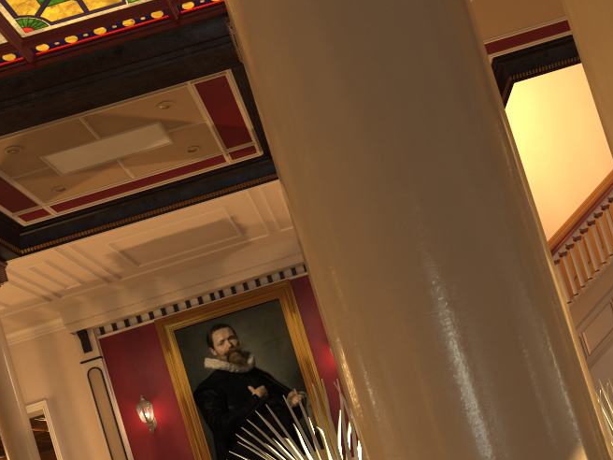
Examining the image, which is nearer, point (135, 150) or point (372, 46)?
point (372, 46)

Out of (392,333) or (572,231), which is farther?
(572,231)

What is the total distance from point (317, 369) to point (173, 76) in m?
7.86

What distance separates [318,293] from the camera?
1187mm

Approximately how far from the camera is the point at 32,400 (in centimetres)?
1526

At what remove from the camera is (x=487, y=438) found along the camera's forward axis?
0.98 metres

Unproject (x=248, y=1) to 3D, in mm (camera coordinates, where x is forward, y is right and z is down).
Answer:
(1249, -80, -308)

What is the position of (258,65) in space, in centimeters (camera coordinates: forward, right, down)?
(125, -7, -22)

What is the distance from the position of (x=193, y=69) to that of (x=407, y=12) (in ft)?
22.8

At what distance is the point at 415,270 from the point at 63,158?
8.94 meters

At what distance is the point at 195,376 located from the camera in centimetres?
1484

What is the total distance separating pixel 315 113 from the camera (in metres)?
1.15

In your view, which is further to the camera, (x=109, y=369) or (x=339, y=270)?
(x=109, y=369)

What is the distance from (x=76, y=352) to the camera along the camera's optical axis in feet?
50.6

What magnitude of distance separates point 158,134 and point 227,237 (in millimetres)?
4491

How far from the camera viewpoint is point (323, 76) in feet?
3.78

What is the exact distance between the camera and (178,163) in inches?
412

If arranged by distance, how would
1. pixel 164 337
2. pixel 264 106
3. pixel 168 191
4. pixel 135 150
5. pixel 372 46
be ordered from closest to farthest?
pixel 372 46
pixel 264 106
pixel 135 150
pixel 168 191
pixel 164 337

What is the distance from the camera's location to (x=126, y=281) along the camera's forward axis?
577 inches

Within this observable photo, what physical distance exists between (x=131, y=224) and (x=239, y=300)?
3.43 metres

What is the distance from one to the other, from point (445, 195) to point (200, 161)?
31.6 ft

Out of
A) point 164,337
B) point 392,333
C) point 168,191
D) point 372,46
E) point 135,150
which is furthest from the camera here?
point 164,337

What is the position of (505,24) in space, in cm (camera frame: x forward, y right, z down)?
(945, 217, -222)
